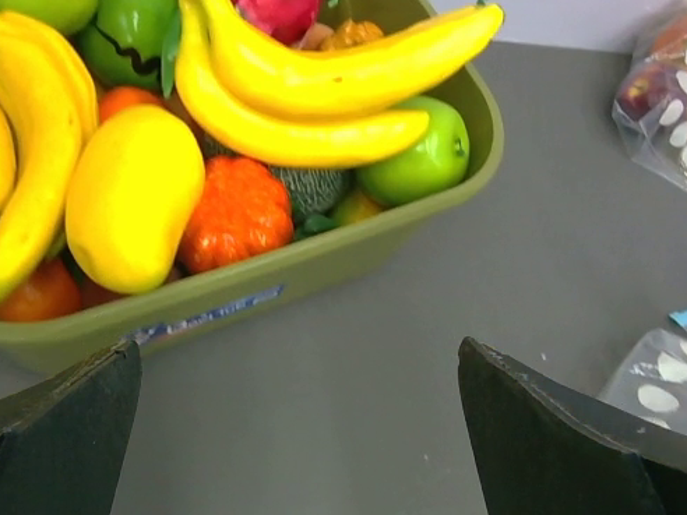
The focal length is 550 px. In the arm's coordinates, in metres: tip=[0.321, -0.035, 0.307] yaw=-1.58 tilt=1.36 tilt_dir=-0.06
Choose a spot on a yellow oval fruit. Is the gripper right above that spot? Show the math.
Yellow oval fruit: pixel (136, 187)
Going straight down, the gripper lands at: (220, 489)
Gap right in the image ~ -0.063 m
Gap up in the image ~ 0.111 m
Image right, in the arm's axes = (cos(yaw), sin(yaw)) = (cos(-1.58), sin(-1.58)) = (-0.009, -1.000)
Image up, in the arm's axes = (-sin(yaw), cos(yaw)) = (1.000, -0.009)
Move = gap right * image right + gap up * image up = -0.063 * (-0.009, -1.000) + 0.111 * (1.000, -0.009) = (0.112, 0.062) m
Goal = tip + move = (0.321, -0.035) + (0.112, 0.062) = (0.433, 0.027) m
Distance to move = sqrt(0.112**2 + 0.062**2) = 0.128 m
Lined up (within 0.02 m)? 0.128 >= 0.02, so no
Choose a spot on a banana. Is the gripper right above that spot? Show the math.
Banana: pixel (346, 143)
Going straight down, the gripper lands at: (220, 489)
Gap right in the image ~ 0.049 m
Gap up in the image ~ 0.170 m
Image right, in the arm's axes = (cos(yaw), sin(yaw)) = (cos(-1.58), sin(-1.58)) = (-0.009, -1.000)
Image up, in the arm's axes = (-sin(yaw), cos(yaw)) = (1.000, -0.009)
Move = gap right * image right + gap up * image up = 0.049 * (-0.009, -1.000) + 0.170 * (1.000, -0.009) = (0.170, -0.051) m
Goal = tip + move = (0.321, -0.035) + (0.170, -0.051) = (0.491, -0.086) m
Distance to move = sqrt(0.170**2 + (-0.051)**2) = 0.177 m
Lined up (within 0.02 m)? 0.177 >= 0.02, so no
